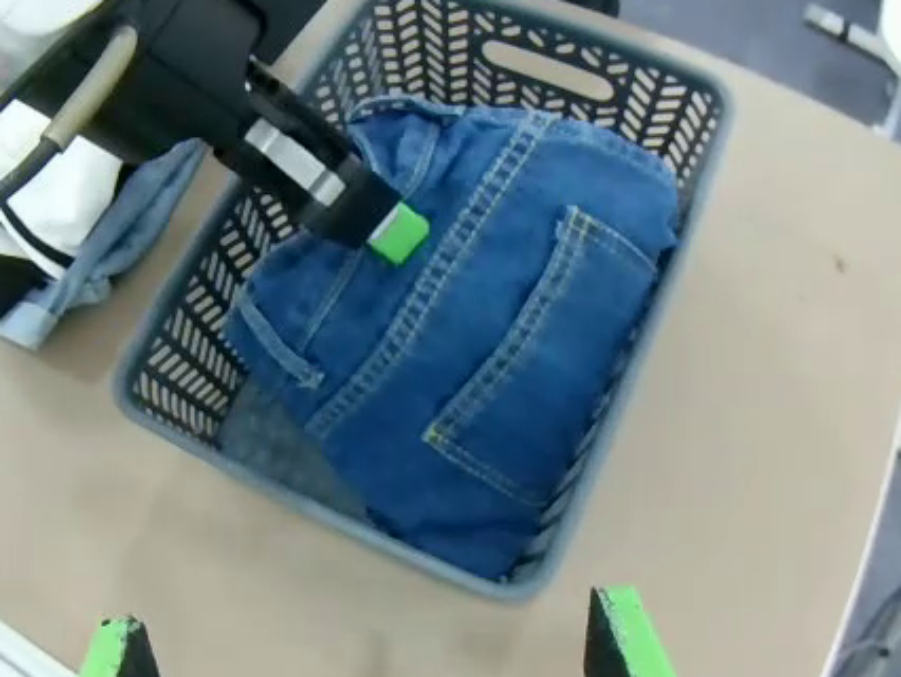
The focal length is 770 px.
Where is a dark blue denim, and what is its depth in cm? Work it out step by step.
Position in the image: (445, 375)
Endpoints: (351, 487), (535, 113)
Apparent size = √((535 - 351)² + (487 - 113)²) = 417 px
Real size ≈ 20.8 cm
Distance = focal length · real size / apparent size = 770 · 20.8 / 417 = 38.4 cm
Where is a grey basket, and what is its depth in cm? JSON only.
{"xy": [421, 39], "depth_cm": 44.6}
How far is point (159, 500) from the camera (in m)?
0.462
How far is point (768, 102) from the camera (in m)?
0.507
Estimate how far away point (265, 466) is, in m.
0.457
